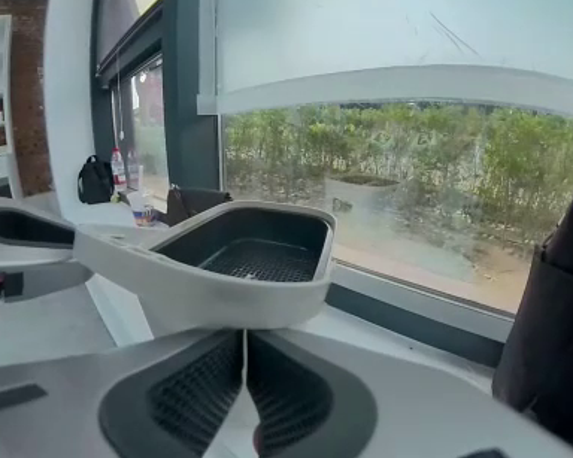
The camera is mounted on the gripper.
Between the spot at x=312, y=197 and the tub near x=239, y=251, the one that lies farther from the camera is the spot at x=312, y=197.
Between the spot at x=302, y=234 and the spot at x=238, y=284, the one that lies farther from the camera is the spot at x=302, y=234.
Between the spot at x=334, y=361 and the spot at x=252, y=369, the one that lies farther from the camera is the spot at x=252, y=369.
The spot at x=199, y=179 lies at roughly 53 centimeters from the camera.
The real-world distance between the tub near x=239, y=251 and the spot at x=278, y=196 is approximately 24 centimeters.
Seen from the camera, the spot at x=278, y=196 lies at a depth of 53 centimeters.
Between the spot at x=334, y=361 and the spot at x=238, y=284, the distance is 5 centimeters.
